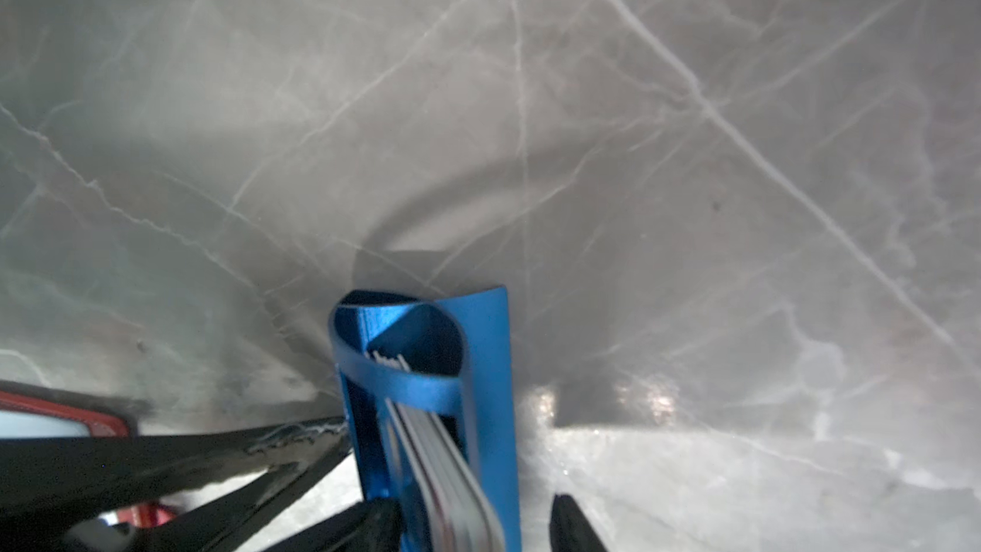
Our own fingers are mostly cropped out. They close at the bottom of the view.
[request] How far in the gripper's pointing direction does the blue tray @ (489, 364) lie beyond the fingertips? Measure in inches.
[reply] Around 1.0 in to go.
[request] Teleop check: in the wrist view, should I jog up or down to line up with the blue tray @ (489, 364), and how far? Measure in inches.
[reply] That's 0.9 in up, gripper frame.
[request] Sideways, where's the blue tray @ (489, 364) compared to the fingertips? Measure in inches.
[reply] 0.2 in to the right, more or less.
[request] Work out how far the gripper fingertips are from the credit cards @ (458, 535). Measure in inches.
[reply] The gap is 1.1 in.
